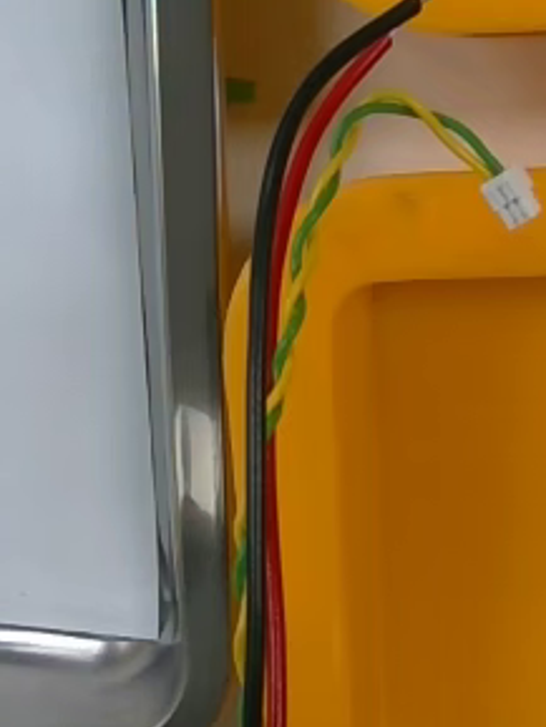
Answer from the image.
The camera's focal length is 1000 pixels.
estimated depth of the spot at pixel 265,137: 209 millimetres
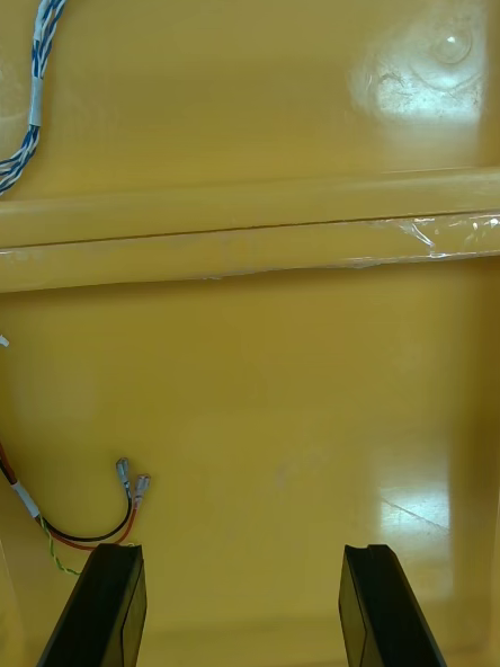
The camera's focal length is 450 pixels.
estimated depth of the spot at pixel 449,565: 278 millimetres
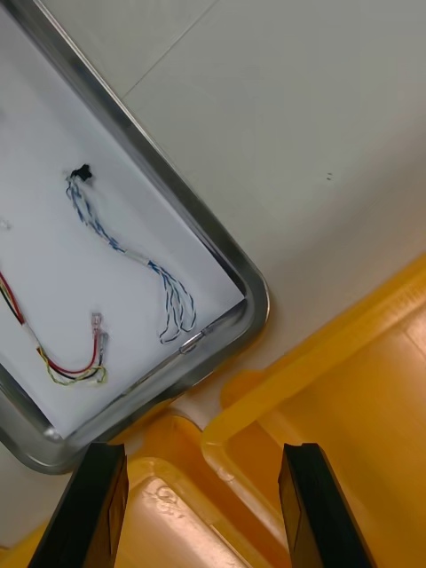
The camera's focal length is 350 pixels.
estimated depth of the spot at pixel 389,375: 265 millimetres
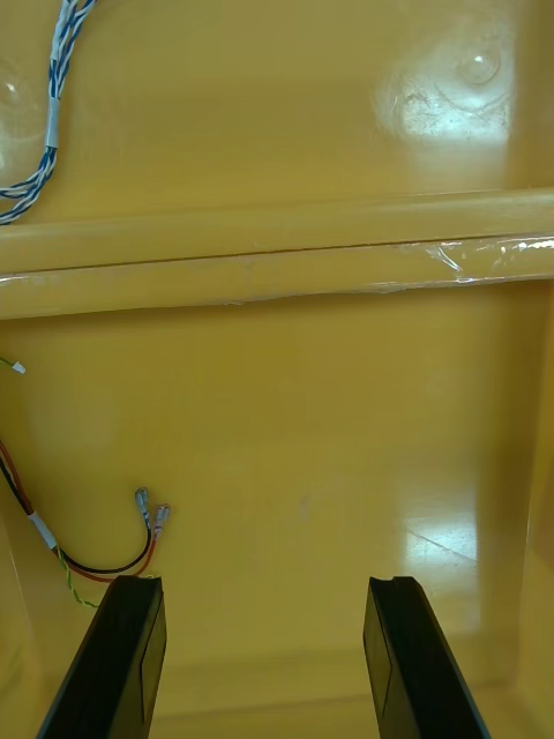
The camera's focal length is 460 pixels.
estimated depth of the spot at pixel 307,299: 226 millimetres
